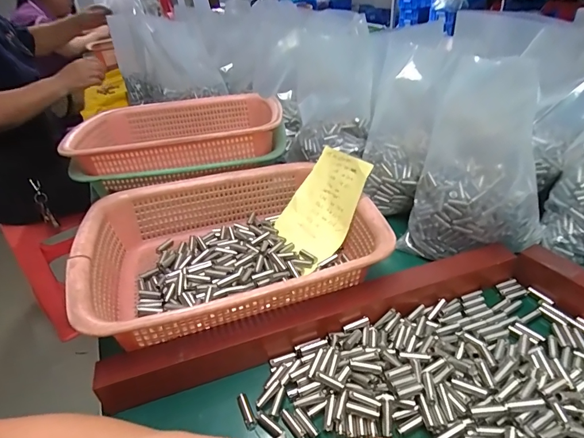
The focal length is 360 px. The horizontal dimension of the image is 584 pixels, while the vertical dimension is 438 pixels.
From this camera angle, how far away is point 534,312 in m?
0.35

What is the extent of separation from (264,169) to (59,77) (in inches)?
28.15

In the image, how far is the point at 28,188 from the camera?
98.7 cm

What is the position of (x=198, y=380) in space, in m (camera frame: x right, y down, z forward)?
(-0.080, 0.138, 0.312)

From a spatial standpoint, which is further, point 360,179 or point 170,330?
point 360,179

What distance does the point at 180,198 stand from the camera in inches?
17.91

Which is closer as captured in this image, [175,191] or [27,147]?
[175,191]

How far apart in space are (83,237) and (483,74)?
465mm

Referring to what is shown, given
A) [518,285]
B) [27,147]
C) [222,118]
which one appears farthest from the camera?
[27,147]

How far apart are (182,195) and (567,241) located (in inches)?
17.58

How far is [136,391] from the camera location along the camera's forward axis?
0.29 m

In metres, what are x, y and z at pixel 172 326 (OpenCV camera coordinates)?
(-0.099, 0.089, 0.302)

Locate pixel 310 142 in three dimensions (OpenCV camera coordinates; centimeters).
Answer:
(2.7, -11.2, 53.7)

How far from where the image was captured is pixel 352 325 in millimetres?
333

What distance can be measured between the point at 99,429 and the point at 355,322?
21.2cm

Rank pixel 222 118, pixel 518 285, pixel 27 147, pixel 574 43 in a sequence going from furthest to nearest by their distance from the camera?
1. pixel 27 147
2. pixel 222 118
3. pixel 574 43
4. pixel 518 285

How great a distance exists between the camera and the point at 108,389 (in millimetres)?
276

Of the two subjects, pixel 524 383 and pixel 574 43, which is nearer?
pixel 524 383

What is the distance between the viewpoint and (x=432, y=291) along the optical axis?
1.172ft

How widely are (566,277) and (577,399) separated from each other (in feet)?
0.40

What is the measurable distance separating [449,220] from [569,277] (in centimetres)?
11.7

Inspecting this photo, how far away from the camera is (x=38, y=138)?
2.894 ft

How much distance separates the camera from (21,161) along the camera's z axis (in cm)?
92.7
